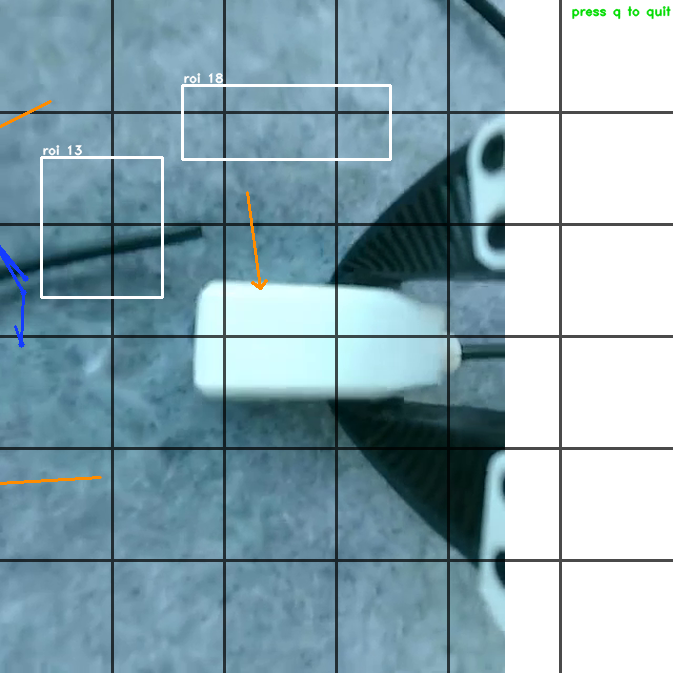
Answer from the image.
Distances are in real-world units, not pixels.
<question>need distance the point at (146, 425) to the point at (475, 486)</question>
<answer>6.6 centimeters.</answer>
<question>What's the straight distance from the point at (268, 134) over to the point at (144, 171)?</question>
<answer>3.1 centimeters.</answer>
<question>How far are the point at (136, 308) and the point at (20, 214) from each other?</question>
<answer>3.1 centimeters.</answer>
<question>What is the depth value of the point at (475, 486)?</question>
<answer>7.9 centimeters.</answer>
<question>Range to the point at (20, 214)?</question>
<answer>10.2 centimeters.</answer>
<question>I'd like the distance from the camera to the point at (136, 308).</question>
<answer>10.6 centimeters.</answer>
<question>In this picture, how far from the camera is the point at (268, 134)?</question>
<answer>11.3 centimeters.</answer>
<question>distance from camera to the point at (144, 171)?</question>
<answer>10.7 centimeters.</answer>
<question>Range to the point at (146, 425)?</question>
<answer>10.6 centimeters.</answer>
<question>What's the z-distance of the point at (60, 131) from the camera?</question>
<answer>10.4 centimeters.</answer>
